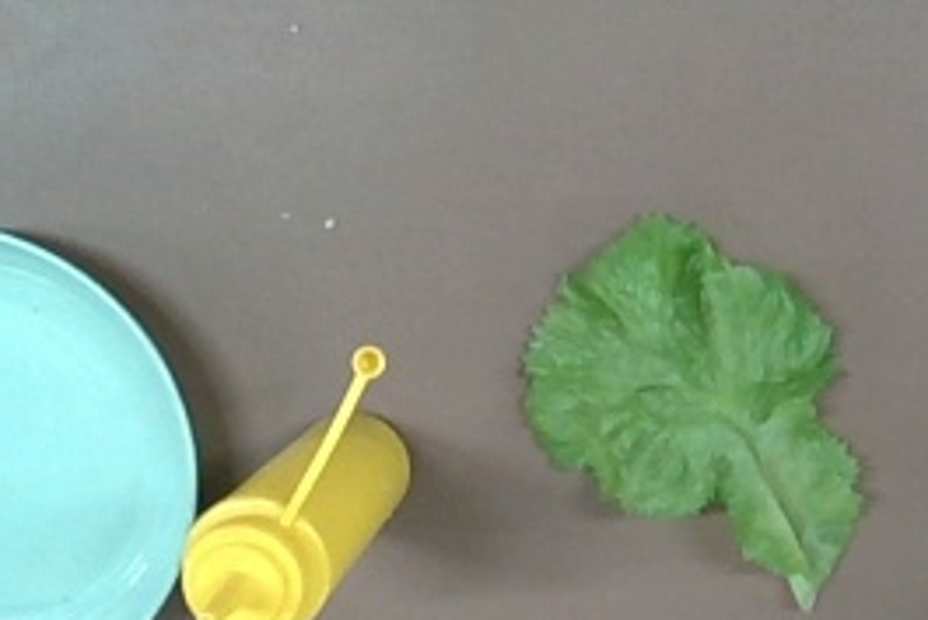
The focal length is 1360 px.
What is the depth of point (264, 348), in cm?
55.6
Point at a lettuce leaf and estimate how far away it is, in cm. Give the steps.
Pixel: (677, 362)
Endpoints: (551, 307), (856, 478)
Apparent size = √((856 − 551)² + (478 − 307)²) = 350 px
True size ≈ 14.2 cm
Depth = focal length × true size / apparent size = 1360 × 14.2 / 350 = 55.2 cm
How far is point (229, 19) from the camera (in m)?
0.53
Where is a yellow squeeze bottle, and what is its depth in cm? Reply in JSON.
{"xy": [278, 541], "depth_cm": 41.3}
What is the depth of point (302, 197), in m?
0.54
